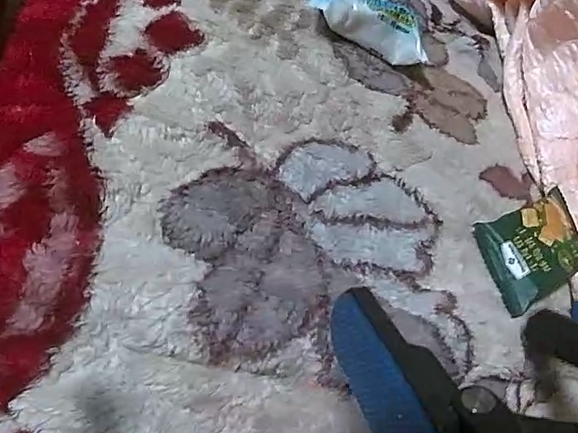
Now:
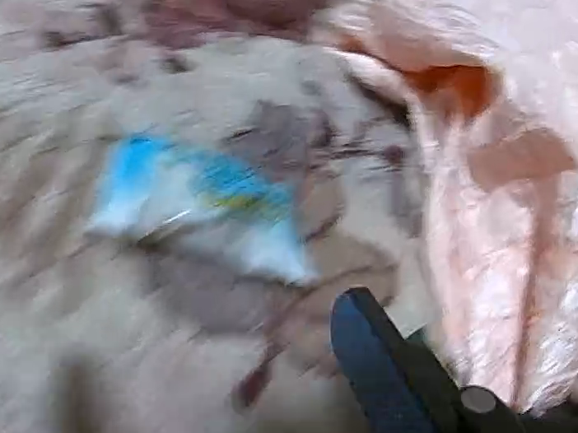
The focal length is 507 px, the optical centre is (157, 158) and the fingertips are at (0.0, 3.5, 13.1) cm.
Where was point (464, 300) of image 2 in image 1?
[534, 126]
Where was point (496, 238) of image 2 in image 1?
[555, 85]
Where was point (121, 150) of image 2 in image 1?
out of view
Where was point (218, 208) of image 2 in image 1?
[378, 11]
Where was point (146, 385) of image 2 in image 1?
[339, 103]
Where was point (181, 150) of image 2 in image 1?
out of view
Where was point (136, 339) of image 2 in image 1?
[328, 80]
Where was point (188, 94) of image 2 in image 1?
out of view
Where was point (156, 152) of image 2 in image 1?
out of view
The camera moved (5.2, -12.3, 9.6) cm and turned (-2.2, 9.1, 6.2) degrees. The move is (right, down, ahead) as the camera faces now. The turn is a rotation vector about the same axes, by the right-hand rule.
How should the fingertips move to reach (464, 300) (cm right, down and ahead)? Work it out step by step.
In image 1: (534, 126)
Lens distortion: too large to triangulate
Depth: about 20.2 cm
Right of the camera: about 14.6 cm
Down from the camera: about 6.7 cm
Offset = (right, down, depth) - fingertips = (14.6, 6.7, 20.2) - (0.0, 3.5, 13.1) = (14.6, 3.2, 7.1) cm
Between the fingers? no
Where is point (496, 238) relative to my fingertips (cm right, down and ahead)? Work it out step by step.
In image 1: (555, 85)
Lens distortion: too large to triangulate
Depth: about 20.2 cm
Right of the camera: about 16.3 cm
Down from the camera: about 3.8 cm
Offset = (right, down, depth) - fingertips = (16.3, 3.8, 20.2) - (0.0, 3.5, 13.1) = (16.3, 0.3, 7.1) cm
Between the fingers? no
